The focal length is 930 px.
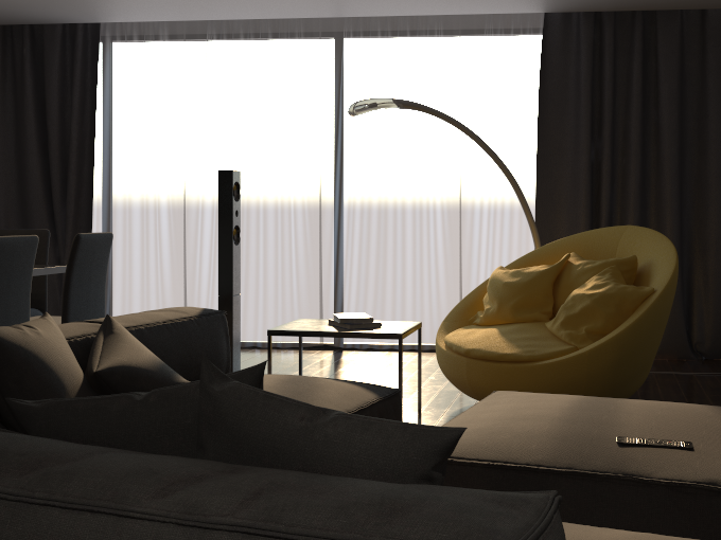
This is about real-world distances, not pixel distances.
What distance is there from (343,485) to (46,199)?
22.1 ft

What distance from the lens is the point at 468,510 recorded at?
121cm

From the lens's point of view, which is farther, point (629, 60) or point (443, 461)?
point (629, 60)

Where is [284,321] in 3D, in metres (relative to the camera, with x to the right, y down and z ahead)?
(-0.59, 0.40, 7.39)

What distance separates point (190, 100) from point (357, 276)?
1.93m

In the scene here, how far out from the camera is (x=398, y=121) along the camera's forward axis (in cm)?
719

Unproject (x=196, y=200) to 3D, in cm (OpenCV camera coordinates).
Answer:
(-130, -56, 750)

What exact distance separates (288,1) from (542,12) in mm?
1782

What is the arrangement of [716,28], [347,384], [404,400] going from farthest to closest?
1. [716,28]
2. [404,400]
3. [347,384]

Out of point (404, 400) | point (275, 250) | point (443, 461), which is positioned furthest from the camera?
point (275, 250)

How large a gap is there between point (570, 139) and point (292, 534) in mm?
5820

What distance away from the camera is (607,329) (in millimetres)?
4589

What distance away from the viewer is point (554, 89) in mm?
6657

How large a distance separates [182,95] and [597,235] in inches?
143

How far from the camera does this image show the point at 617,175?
6688mm

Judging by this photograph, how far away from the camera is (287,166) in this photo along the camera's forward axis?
7.35 meters

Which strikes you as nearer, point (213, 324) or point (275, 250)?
point (213, 324)

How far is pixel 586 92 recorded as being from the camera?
21.5ft

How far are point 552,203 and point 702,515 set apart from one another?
452 cm

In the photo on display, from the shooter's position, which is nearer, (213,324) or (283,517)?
(283,517)

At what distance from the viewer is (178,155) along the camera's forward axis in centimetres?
747

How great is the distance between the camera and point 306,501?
127cm

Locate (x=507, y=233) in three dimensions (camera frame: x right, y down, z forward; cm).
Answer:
(113, -28, 709)
